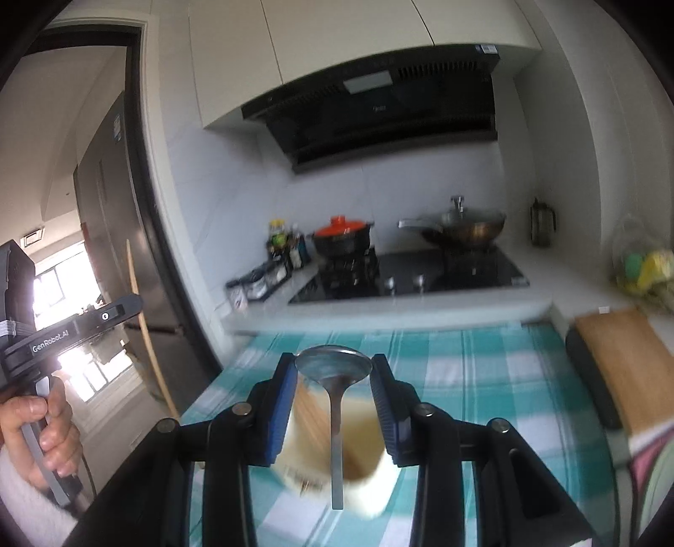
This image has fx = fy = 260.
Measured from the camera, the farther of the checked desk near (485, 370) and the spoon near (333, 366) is the checked desk.
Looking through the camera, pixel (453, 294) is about 64.4 cm away.
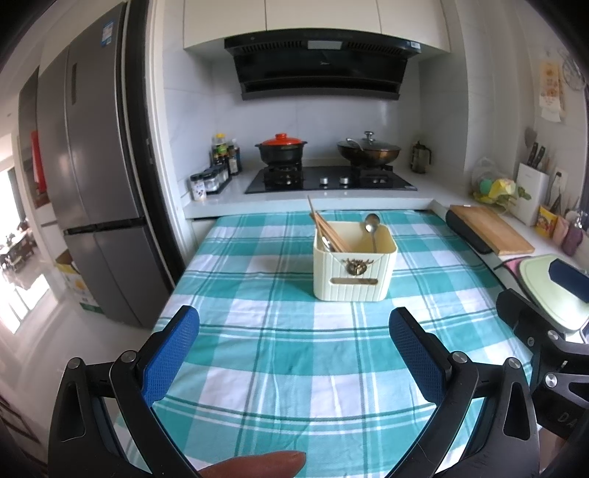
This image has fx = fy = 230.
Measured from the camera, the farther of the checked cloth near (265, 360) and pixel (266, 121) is pixel (266, 121).
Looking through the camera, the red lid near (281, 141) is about 97.1 cm away.
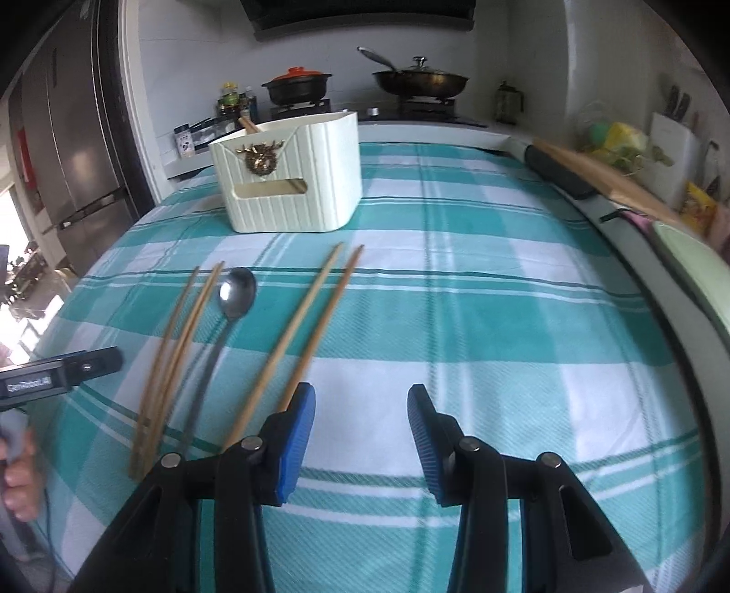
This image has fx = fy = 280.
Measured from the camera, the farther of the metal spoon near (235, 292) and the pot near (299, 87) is the pot.
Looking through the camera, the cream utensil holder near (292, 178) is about 26.5 cm away.
